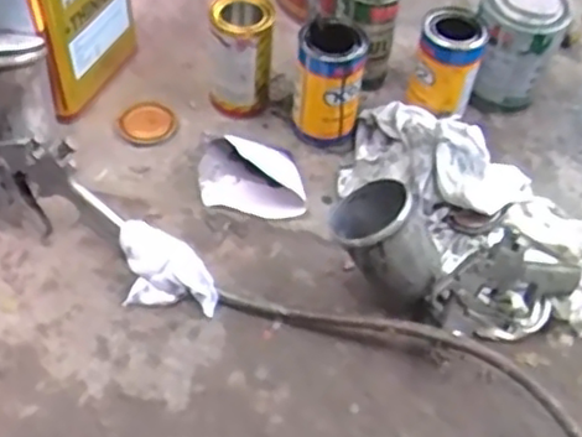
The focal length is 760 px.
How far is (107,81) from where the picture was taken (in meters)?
0.888

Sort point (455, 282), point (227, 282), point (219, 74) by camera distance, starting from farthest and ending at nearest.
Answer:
point (219, 74) → point (227, 282) → point (455, 282)

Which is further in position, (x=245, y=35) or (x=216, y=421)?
(x=245, y=35)

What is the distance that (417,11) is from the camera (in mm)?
1048

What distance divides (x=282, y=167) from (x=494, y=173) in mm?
229

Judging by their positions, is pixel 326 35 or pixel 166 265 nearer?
pixel 166 265

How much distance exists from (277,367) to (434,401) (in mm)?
148

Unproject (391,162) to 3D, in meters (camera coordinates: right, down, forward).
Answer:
(0.108, -0.060, 0.814)

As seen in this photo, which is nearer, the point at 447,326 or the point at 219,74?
the point at 447,326

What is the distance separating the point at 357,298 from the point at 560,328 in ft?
0.659

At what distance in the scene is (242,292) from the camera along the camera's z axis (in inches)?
29.60

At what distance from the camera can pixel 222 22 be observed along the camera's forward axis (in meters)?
0.804

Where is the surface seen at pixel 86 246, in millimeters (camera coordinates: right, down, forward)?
(-205, 29, 778)

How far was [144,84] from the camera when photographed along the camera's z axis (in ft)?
3.021

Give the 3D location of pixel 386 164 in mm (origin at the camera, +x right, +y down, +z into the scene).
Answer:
(103, -59, 818)

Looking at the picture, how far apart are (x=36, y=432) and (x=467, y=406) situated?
385 mm

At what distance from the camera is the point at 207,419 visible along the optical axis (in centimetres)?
68.7

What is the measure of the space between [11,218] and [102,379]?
0.204 m

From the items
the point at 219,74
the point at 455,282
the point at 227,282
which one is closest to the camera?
the point at 455,282

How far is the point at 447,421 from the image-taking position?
2.269 ft

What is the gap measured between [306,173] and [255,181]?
0.210ft

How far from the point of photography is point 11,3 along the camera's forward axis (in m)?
0.768

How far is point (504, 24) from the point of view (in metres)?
0.840
